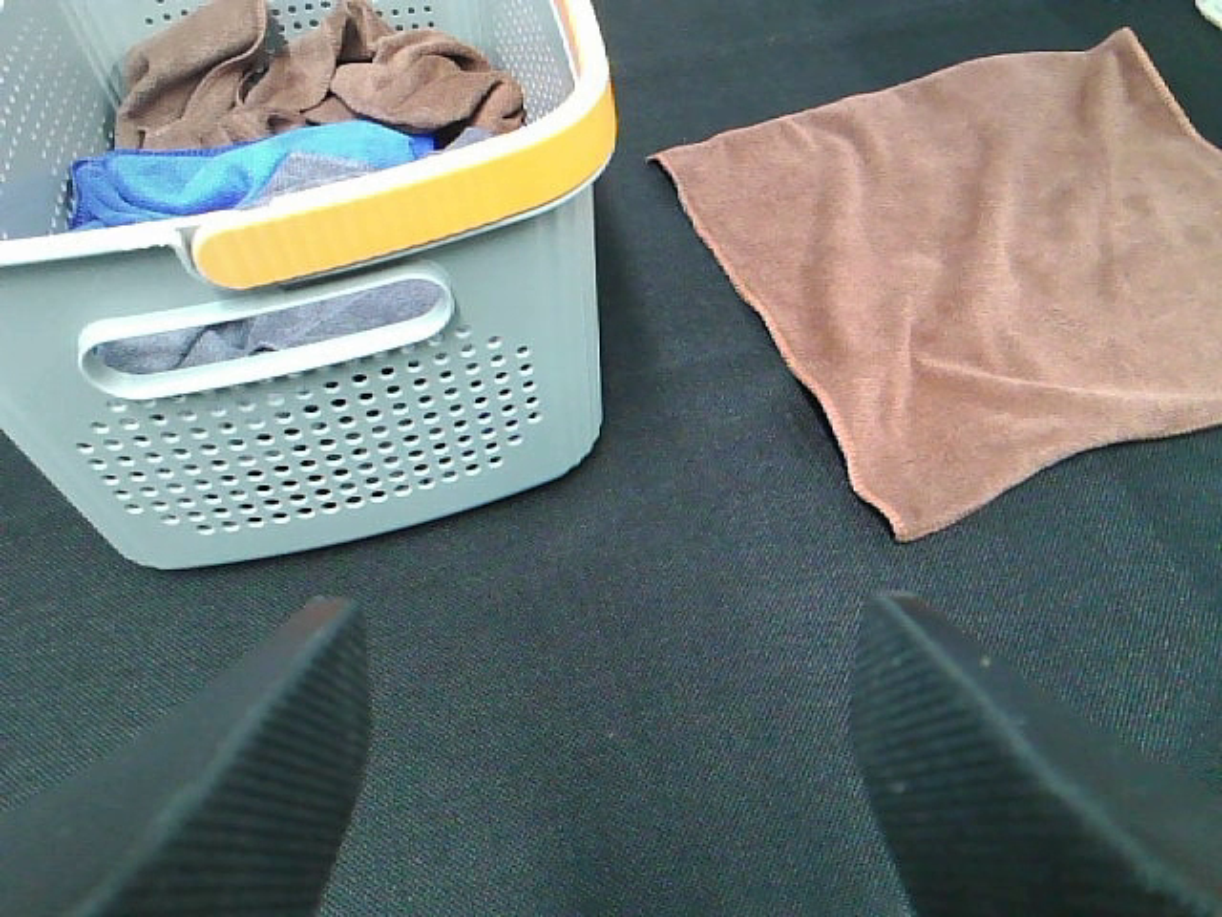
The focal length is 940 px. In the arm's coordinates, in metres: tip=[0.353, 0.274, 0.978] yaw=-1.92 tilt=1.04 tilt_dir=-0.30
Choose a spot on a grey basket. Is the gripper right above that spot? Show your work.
Grey basket: at (346, 402)
Where the gripper would land: below the picture
Offset right in the picture ≈ -0.107 m
Offset up in the picture ≈ 0.173 m
Picture right, in the arm's axes = (cos(yaw), sin(yaw)) = (cos(-1.92), sin(-1.92)) = (-0.342, -0.940)
Picture up, in the arm's axes = (-sin(yaw), cos(yaw)) = (0.940, -0.342)
Move = offset right * picture right + offset up * picture up = -0.107 * (-0.342, -0.940) + 0.173 * (0.940, -0.342) = (0.199, 0.041) m
Target = tip + move = (0.353, 0.274) + (0.199, 0.041) = (0.552, 0.315) m
Distance to move = sqrt(0.199^2 + 0.041^2) = 0.203 m
Lined up (within 0.02 m)? 0.203 >= 0.02, so no
